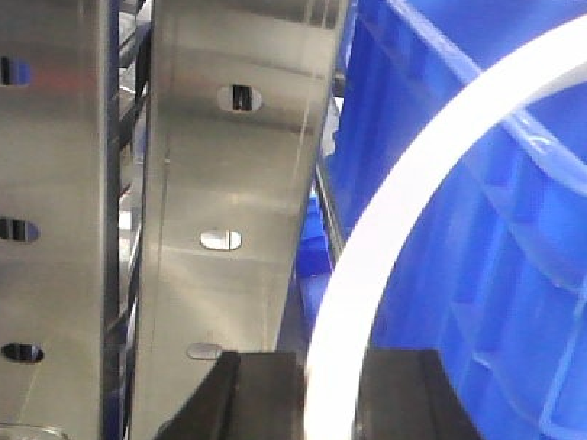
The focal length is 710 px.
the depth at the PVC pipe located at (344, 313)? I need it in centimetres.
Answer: Approx. 11.1 cm
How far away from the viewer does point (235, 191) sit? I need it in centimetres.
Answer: Approx. 20.9 cm
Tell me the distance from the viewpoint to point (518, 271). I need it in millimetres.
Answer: Approx. 225 mm
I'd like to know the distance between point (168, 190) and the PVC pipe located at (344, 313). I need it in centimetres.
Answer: Approx. 11.5 cm
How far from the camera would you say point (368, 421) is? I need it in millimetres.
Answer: Approx. 90 mm
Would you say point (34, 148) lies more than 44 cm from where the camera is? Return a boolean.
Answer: False
